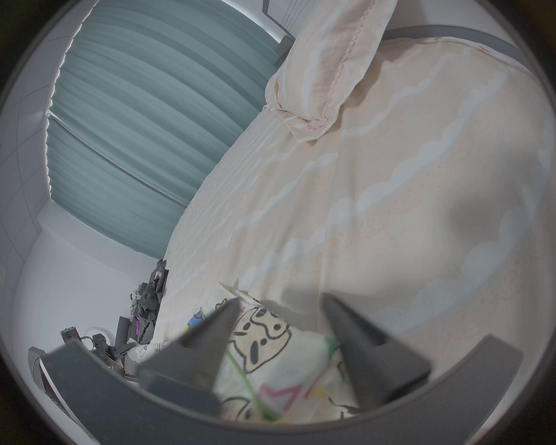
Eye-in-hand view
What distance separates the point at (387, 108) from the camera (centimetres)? I'd estimate 11.0 cm.
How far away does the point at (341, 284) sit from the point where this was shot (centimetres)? 8.1 cm.
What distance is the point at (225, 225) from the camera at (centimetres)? Looks like 26.3 cm.
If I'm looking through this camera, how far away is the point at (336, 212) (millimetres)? Depth: 107 mm.
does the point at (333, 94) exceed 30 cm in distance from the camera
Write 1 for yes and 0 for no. 0
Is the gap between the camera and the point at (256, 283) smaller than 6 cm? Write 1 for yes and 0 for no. 0
